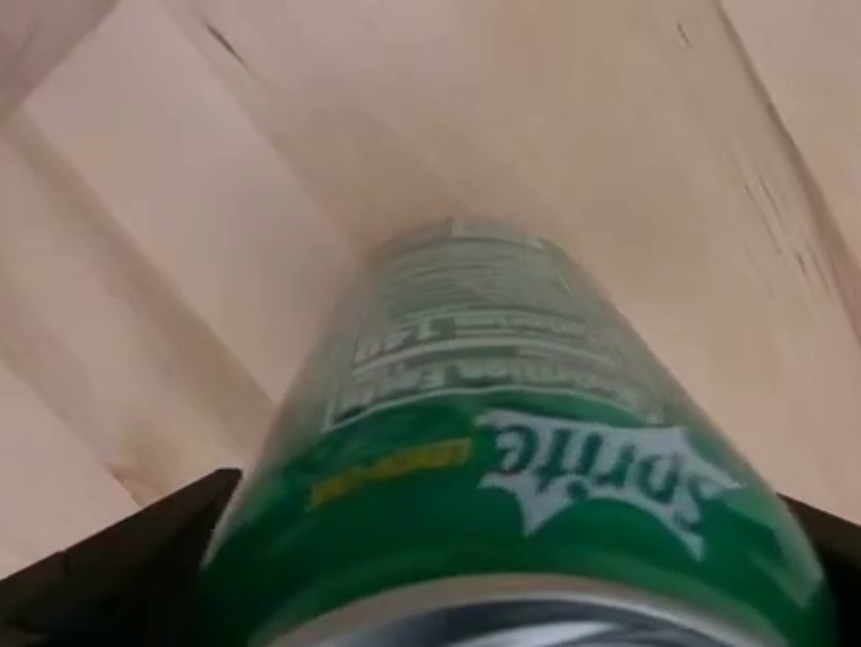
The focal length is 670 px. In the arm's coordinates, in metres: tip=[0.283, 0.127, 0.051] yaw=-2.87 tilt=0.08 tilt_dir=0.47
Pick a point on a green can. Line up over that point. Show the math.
Green can: at (405, 503)
Spot straight below the gripper: (471, 369)
Gap right in the picture ~ -0.007 m
Gap up in the picture ~ 0.025 m, ignoring height (the point only appears below the landing spot because of the viewpoint)
Picture right, in the arm's axes = (cos(yaw), sin(yaw)) = (cos(-2.87), sin(-2.87)) = (-0.963, -0.268)
Picture up, in the arm's axes = (-sin(yaw), cos(yaw)) = (0.268, -0.963)
Move = gap right * picture right + gap up * picture up = -0.007 * (-0.963, -0.268) + 0.025 * (0.268, -0.963) = (0.013, -0.022) m
Target = tip + move = (0.283, 0.127) + (0.013, -0.022) = (0.296, 0.105) m
Length of the move = sqrt(0.013**2 + (-0.022)**2) = 0.026 m
Lined up to begin with (within 0.02 m)? 0.026 >= 0.02, so no
